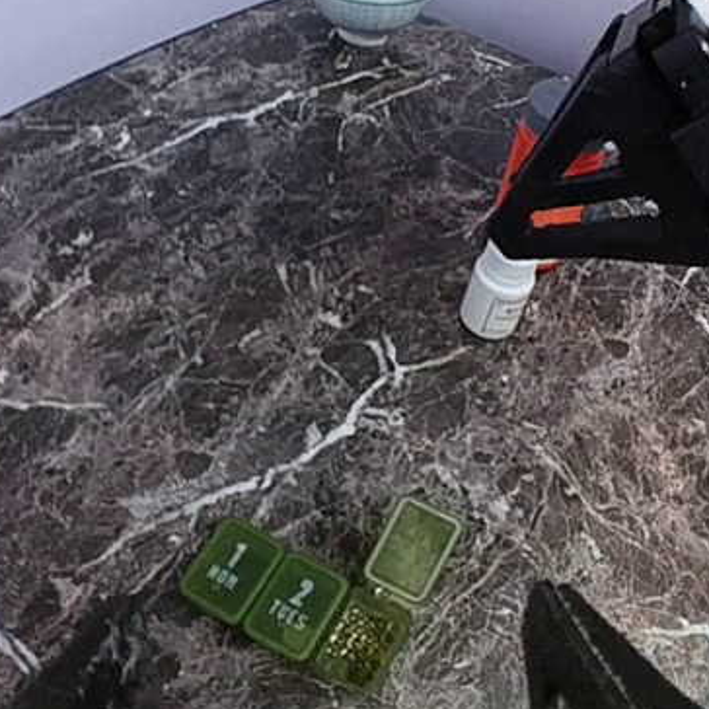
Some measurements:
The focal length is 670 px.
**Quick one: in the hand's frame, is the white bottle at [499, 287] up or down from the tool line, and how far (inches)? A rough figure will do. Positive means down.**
2

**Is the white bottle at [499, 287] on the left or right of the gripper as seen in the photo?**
right

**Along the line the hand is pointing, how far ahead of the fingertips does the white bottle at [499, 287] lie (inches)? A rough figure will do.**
10

